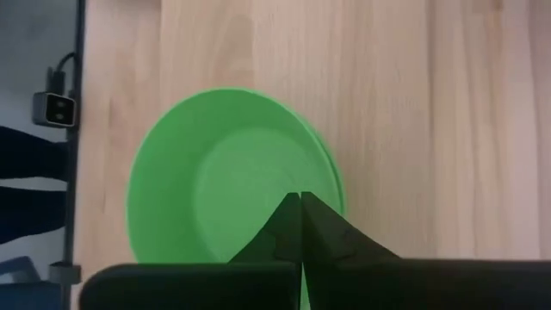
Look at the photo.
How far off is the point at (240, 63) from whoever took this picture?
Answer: approximately 20.8cm
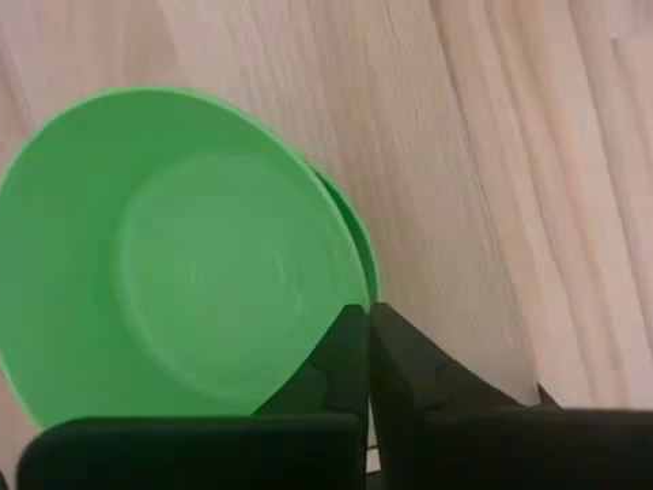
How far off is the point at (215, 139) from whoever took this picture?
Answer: approximately 14.0cm
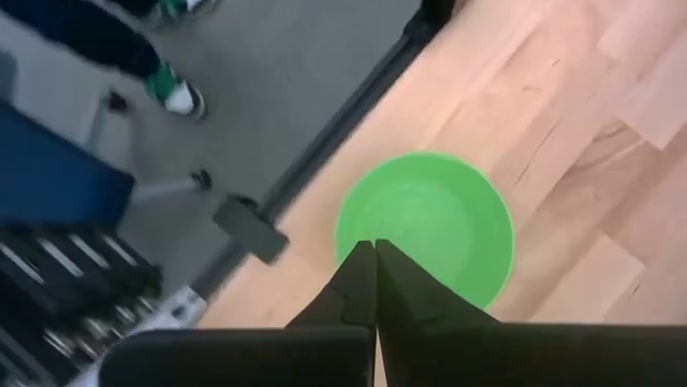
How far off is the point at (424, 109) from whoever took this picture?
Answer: approximately 28.1cm
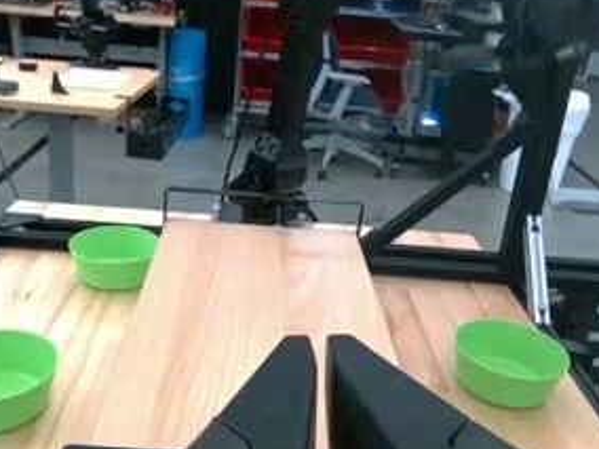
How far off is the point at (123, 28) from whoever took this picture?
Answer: approximately 357.3cm
